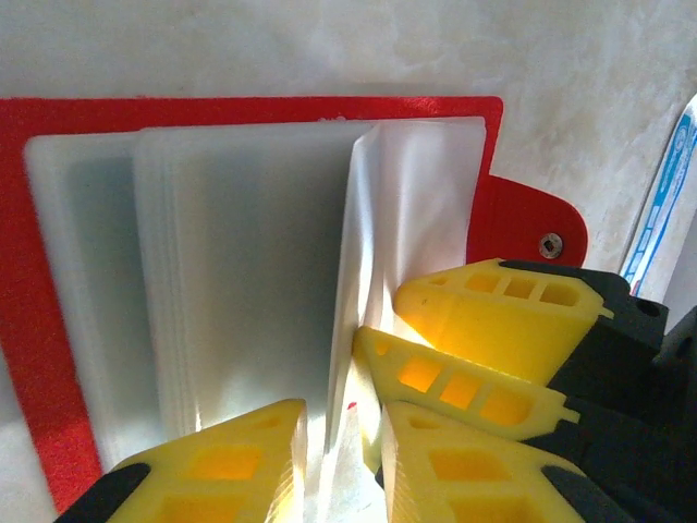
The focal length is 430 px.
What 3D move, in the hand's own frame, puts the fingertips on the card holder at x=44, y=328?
Left 0.057 metres, up 0.026 metres, back 0.003 metres

